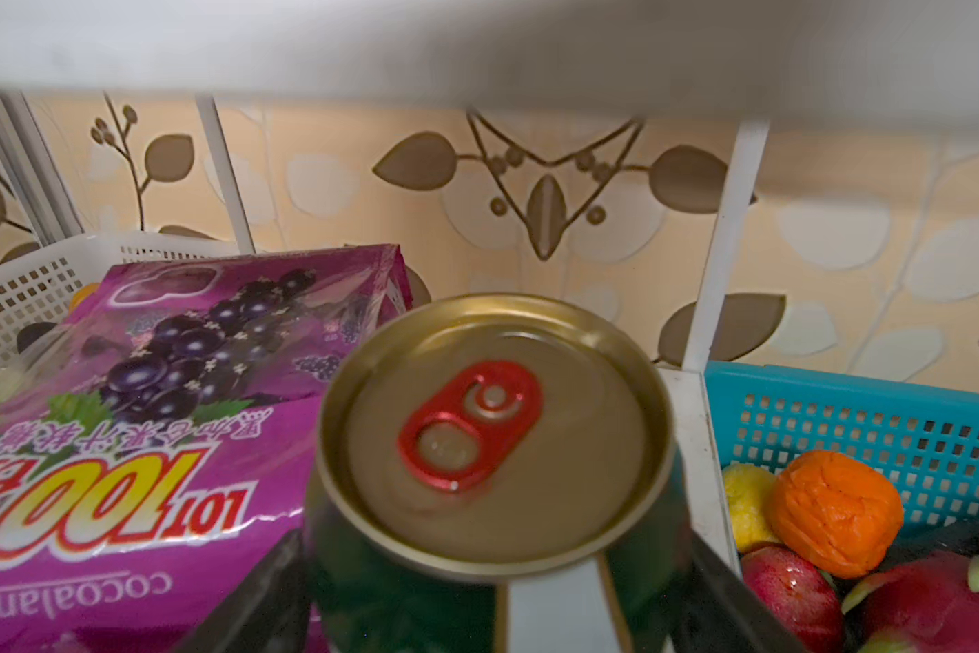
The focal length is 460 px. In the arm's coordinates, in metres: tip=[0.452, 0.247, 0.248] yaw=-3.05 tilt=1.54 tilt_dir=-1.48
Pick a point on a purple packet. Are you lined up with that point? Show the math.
Purple packet: at (74, 527)
Where the gripper would land if lowered vertically: (483, 553)
Gap right in the image ~ -0.097 m
Gap up in the image ~ 0.014 m
Image right, in the arm's axes = (cos(yaw), sin(yaw)) = (cos(-3.05), sin(-3.05)) = (-0.996, -0.091)
Image up, in the arm's axes = (-sin(yaw), cos(yaw)) = (0.091, -0.996)
Move = gap right * image right + gap up * image up = -0.097 * (-0.996, -0.091) + 0.014 * (0.091, -0.996) = (0.098, -0.005) m
Target = tip + move = (0.452, 0.247) + (0.098, -0.005) = (0.550, 0.242) m
Length of the move = sqrt(0.098**2 + (-0.005)**2) = 0.098 m
Lined up (within 0.02 m)? 0.098 >= 0.02, so no
